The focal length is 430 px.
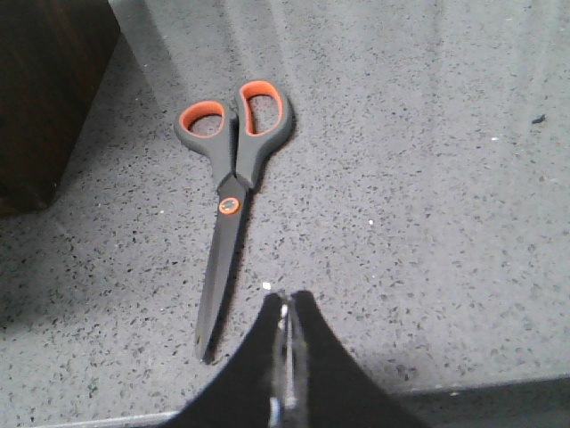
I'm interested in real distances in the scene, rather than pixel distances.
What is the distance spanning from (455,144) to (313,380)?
20.3cm

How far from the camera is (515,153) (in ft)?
0.76

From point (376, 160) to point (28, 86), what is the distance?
8.52 inches

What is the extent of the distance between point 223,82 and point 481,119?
190mm

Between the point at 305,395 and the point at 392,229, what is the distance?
0.15 meters

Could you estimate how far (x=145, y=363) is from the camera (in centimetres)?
18.8

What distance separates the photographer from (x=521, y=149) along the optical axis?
0.763ft

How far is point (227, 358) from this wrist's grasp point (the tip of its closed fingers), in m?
0.08

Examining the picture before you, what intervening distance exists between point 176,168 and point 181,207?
36 mm

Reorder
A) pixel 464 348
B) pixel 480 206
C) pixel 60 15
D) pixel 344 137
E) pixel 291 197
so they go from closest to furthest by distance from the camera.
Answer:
pixel 464 348 < pixel 480 206 < pixel 291 197 < pixel 344 137 < pixel 60 15

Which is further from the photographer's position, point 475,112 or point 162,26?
point 162,26

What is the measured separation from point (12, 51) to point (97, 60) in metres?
0.12

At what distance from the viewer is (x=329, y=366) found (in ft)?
0.26

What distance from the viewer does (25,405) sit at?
18.5 centimetres

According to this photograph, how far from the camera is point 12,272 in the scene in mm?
241

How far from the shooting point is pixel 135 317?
205 mm

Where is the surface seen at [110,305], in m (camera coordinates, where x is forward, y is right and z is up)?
(0.213, -0.086, -0.049)

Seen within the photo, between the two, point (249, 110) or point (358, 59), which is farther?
point (358, 59)

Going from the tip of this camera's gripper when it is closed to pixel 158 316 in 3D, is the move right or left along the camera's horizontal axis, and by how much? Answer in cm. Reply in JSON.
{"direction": "left", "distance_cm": 6.1}

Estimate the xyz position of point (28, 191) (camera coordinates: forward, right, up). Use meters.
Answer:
(0.259, -0.153, 0.008)

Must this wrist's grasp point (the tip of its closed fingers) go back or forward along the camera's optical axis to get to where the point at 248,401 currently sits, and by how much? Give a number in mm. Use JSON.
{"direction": "back", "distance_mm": 49}

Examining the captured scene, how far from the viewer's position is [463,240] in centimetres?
20.1

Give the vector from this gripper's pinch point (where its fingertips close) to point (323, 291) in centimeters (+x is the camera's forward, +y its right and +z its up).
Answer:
(7.9, 1.5, -0.7)

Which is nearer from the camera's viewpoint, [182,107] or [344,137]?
[344,137]

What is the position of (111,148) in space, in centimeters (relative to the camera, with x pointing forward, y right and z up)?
(30.5, -12.3, 3.9)

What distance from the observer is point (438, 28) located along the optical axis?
33.5cm

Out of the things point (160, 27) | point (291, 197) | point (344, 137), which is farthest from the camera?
point (160, 27)
